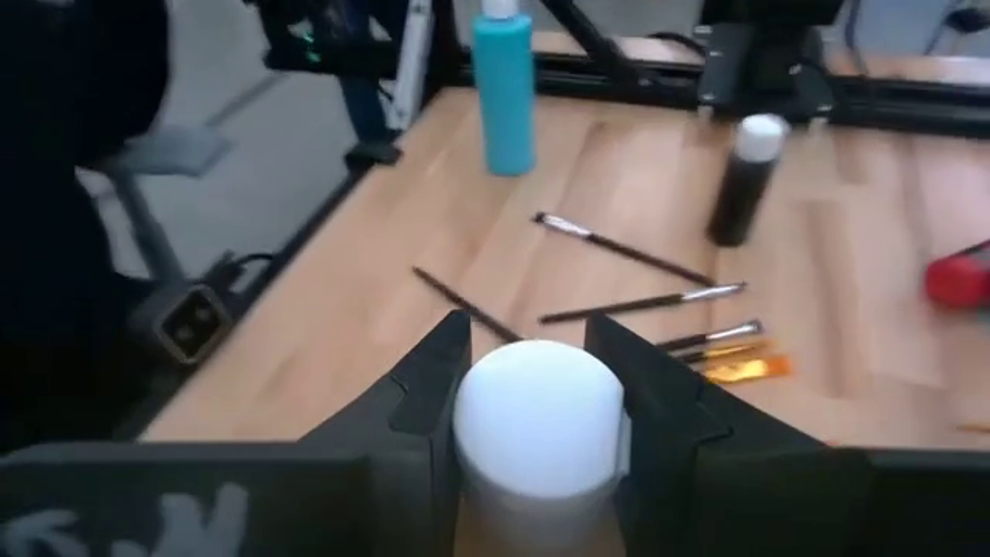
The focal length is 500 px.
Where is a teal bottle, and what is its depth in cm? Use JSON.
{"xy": [503, 25], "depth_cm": 38.7}
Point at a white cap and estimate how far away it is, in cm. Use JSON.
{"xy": [761, 133], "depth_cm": 33.0}
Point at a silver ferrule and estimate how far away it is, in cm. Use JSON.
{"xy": [713, 293], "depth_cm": 35.9}
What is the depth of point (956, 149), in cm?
45.3
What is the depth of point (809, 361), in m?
0.32
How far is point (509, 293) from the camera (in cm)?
37.8
